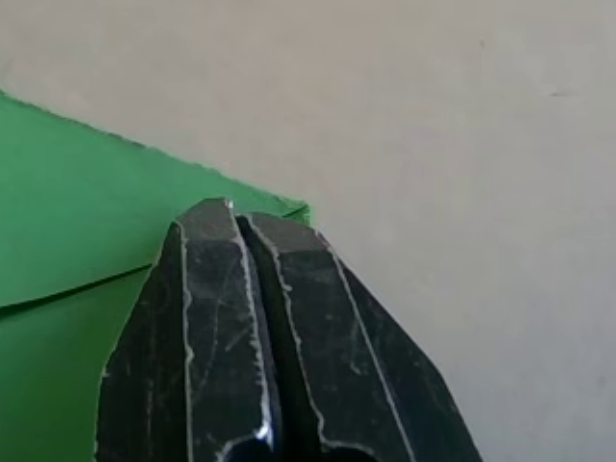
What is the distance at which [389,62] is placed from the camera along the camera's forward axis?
12.9 cm

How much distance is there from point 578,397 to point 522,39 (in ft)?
0.207

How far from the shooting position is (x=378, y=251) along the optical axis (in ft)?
0.362

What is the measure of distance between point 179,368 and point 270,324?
10mm

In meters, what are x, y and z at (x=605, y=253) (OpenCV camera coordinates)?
(0.042, 0.003, 0.116)

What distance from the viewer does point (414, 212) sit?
115 mm

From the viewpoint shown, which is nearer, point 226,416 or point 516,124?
point 226,416

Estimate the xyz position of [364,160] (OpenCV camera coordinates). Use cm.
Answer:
(0.8, -1.1, 11.8)

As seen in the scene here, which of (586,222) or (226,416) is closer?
(226,416)

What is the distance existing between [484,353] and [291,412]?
4.8 cm

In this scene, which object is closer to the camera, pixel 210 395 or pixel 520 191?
pixel 210 395

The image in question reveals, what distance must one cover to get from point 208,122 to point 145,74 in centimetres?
1.4

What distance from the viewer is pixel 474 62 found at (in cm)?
13.1

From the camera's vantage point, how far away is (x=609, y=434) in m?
0.103

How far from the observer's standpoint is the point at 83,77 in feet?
0.383

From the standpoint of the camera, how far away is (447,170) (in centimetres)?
11.9

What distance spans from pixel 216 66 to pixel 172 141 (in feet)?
0.057

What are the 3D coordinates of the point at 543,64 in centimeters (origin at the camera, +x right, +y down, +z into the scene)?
(4.0, -2.9, 13.4)

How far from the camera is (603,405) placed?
0.343 feet

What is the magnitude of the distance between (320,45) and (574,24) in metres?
0.047

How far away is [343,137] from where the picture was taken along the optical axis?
4.71 inches
